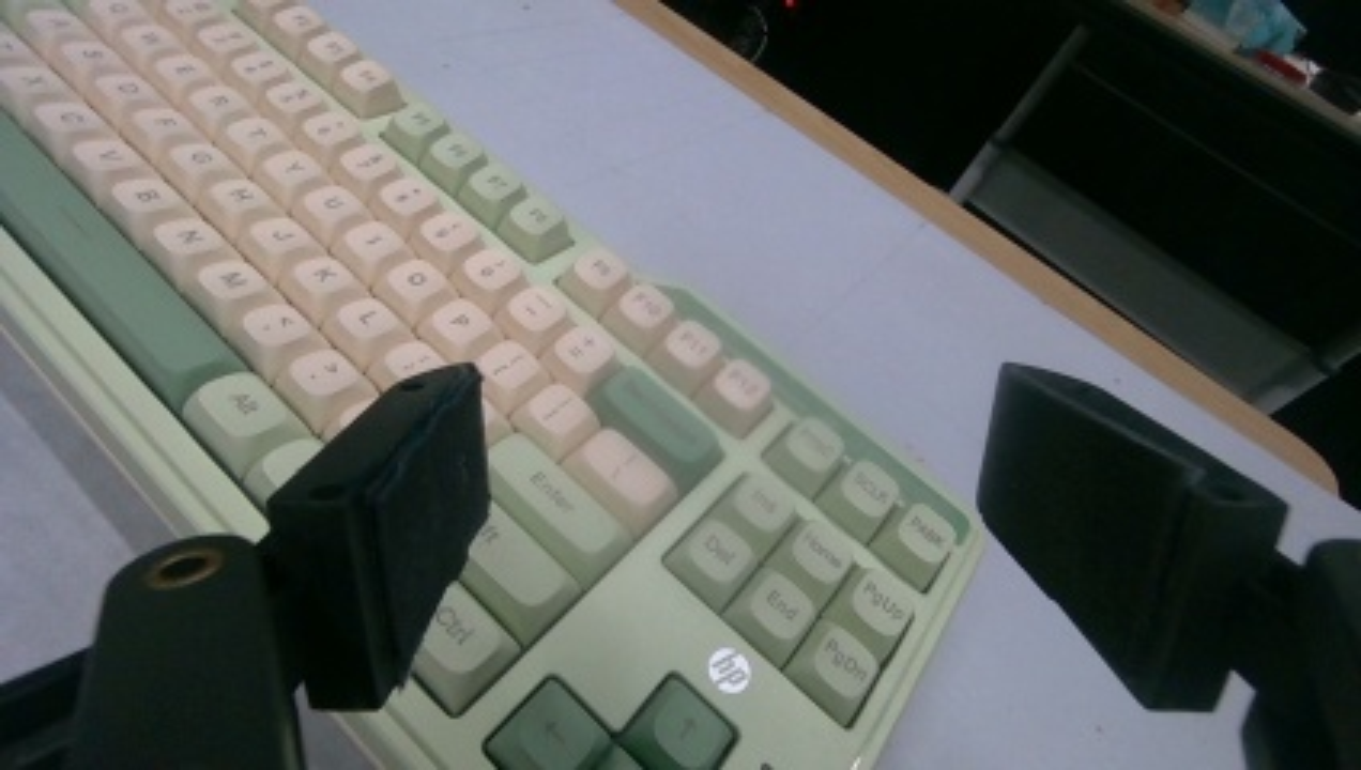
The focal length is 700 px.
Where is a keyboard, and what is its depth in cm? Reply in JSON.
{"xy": [280, 248], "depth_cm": 18.8}
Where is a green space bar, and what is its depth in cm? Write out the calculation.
Location: (171, 348)
Edge pixels: (66, 293), (124, 238)
Apparent size = √((124 - 66)² + (293 - 238)²) = 80 px
Actual size ≈ 1.8 cm
Distance from the camera = focal length × actual size / apparent size = 700 × 1.8 / 80 = 15.8 cm
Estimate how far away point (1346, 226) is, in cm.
120.2
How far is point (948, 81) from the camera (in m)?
1.537
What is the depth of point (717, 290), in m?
0.295
